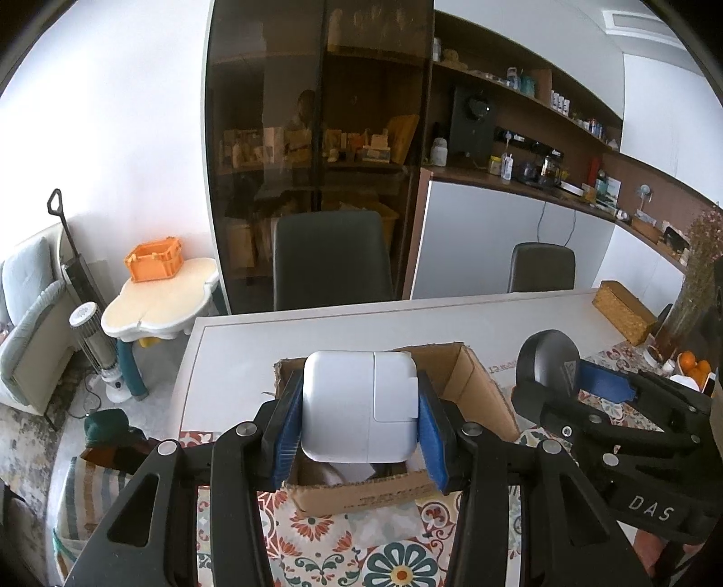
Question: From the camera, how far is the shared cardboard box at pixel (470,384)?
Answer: 325 mm.

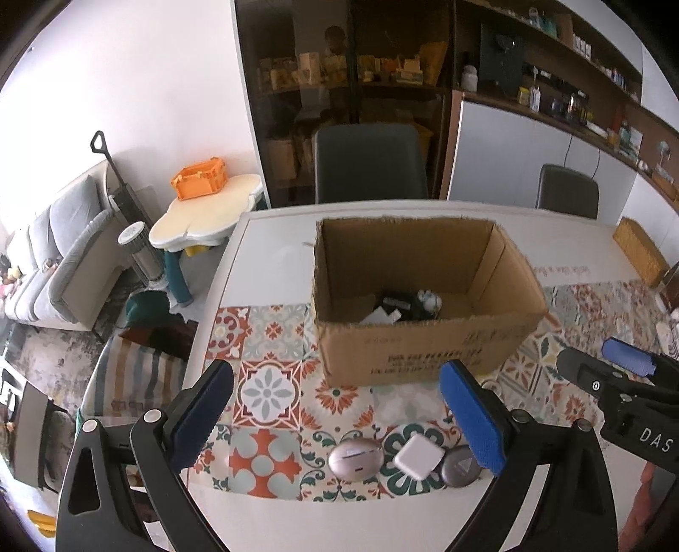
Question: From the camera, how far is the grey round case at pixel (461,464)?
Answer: 216 mm.

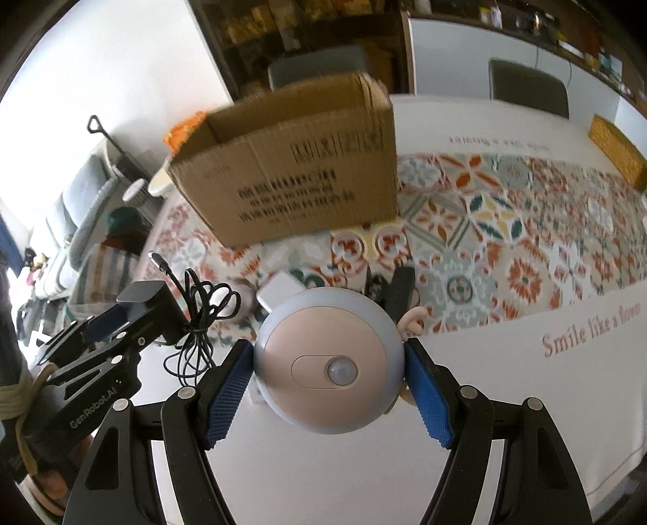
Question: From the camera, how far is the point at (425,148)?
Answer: 367 mm.

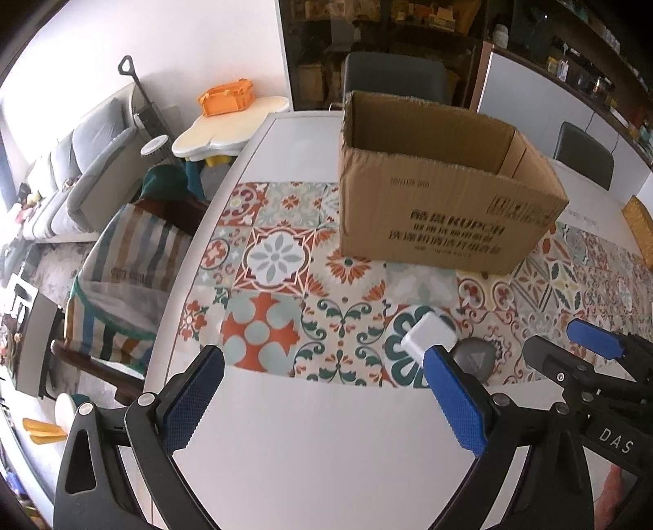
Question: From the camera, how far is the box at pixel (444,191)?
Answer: 186 mm.

